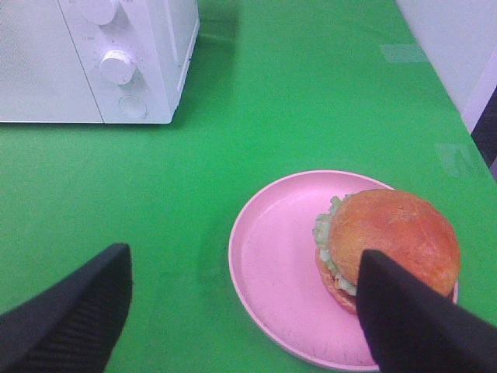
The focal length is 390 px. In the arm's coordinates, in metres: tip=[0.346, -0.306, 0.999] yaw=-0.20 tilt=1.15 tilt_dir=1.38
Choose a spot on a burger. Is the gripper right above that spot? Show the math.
Burger: pixel (392, 237)
Going straight down, the gripper lands: below the image
Offset right in the image ≈ 0.106 m
Offset up in the image ≈ 0.102 m
Image right, in the arm's axes = (cos(yaw), sin(yaw)) = (cos(-0.20), sin(-0.20)) = (0.980, -0.199)
Image up, in the arm's axes = (-sin(yaw), cos(yaw)) = (0.199, 0.980)
Move = offset right * image right + offset up * image up = 0.106 * (0.980, -0.199) + 0.102 * (0.199, 0.980) = (0.124, 0.079) m
Target = tip + move = (0.346, -0.306) + (0.124, 0.079) = (0.470, -0.227) m
Distance to move = sqrt(0.124^2 + 0.079^2) = 0.147 m
Lined up (within 0.02 m)? 0.147 >= 0.02, so no
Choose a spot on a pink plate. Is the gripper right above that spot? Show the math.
Pink plate: pixel (272, 257)
Going straight down, the gripper lands: below the image
Offset right in the image ≈ 0.025 m
Offset up in the image ≈ 0.151 m
Image right, in the arm's axes = (cos(yaw), sin(yaw)) = (cos(-0.20), sin(-0.20)) = (0.980, -0.199)
Image up, in the arm's axes = (-sin(yaw), cos(yaw)) = (0.199, 0.980)
Move = offset right * image right + offset up * image up = 0.025 * (0.980, -0.199) + 0.151 * (0.199, 0.980) = (0.055, 0.143) m
Target = tip + move = (0.346, -0.306) + (0.055, 0.143) = (0.401, -0.163) m
Distance to move = sqrt(0.055^2 + 0.143^2) = 0.153 m
Lined up (within 0.02 m)? 0.153 >= 0.02, so no
